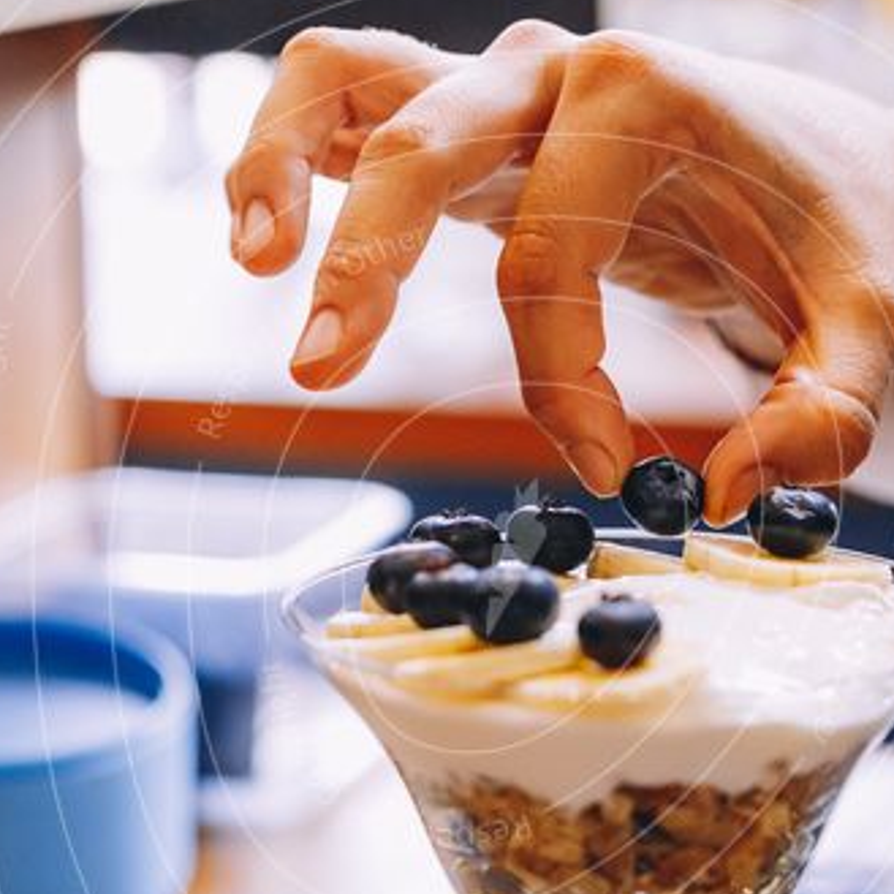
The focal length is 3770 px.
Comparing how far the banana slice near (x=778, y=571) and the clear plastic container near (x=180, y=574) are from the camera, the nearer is the banana slice.
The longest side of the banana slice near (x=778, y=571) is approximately 3.4 centimetres.
